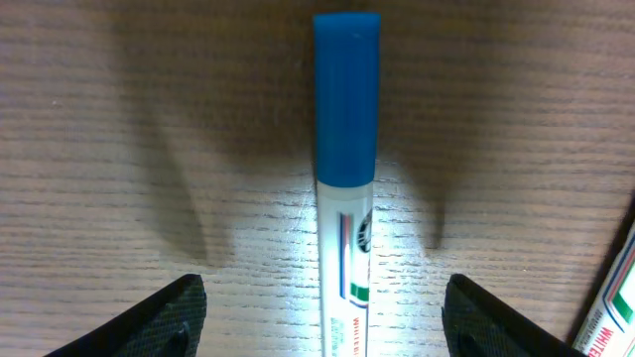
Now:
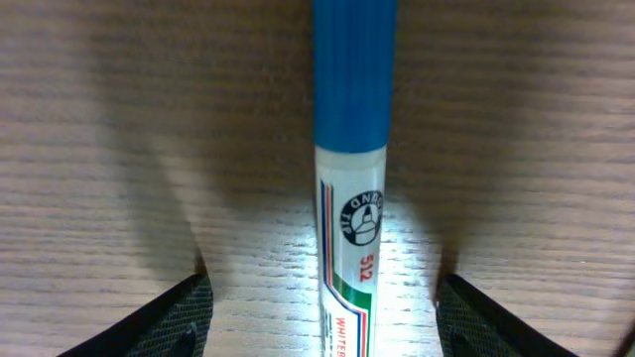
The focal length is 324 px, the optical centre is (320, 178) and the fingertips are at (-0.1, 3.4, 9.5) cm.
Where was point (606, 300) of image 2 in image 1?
[548, 303]
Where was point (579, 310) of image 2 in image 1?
[527, 312]
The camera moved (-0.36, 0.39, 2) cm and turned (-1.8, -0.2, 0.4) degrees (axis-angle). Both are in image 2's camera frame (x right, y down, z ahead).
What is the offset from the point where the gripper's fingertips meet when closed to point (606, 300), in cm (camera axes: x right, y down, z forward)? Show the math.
Same point in image 1: (548, 303)
Lens distortion: small
Without the rotation = (548, 303) rotated by (1.8, 0.2, -0.4) degrees = (548, 290)
Parallax in x = 548 - 606 = -58 px
Pixels from centre = 548 - 320 = 228 px
Depth = (focal length * move right - pixels from centre * move ahead) / parallax = (324 * (-0.36) - 228 * 2) / (-58) = (-116.64 - 456) / (-58) = -572.64 / (-58) = 9.9 cm
Right of the camera: about 8.9 cm
Down from the camera: about 3.8 cm
From the fingertips = (right, down, depth) - fingertips = (8.9, 3.8, 9.9) - (-0.1, 3.4, 9.5) = (9.0, 0.4, 0.4) cm
Is that point where the fingertips would close? no
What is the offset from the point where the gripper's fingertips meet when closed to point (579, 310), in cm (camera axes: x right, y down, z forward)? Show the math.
Same point in image 1: (527, 312)
Lens distortion: small
Without the rotation = (527, 312) rotated by (1.8, 0.2, -0.4) degrees = (527, 299)
Parallax in x = 527 - 579 = -52 px
Pixels from centre = 527 - 320 = 207 px
Depth = (focal length * move right - pixels from centre * move ahead) / parallax = (324 * (-0.36) - 207 * 2) / (-52) = (-116.64 - 414) / (-52) = -530.64 / (-52) = 10.2 cm
Right of the camera: about 8.3 cm
Down from the camera: about 4.2 cm
From the fingertips = (right, down, depth) - fingertips = (8.3, 4.2, 10.2) - (-0.1, 3.4, 9.5) = (8.4, 0.8, 0.7) cm
Is that point where the fingertips would close? no
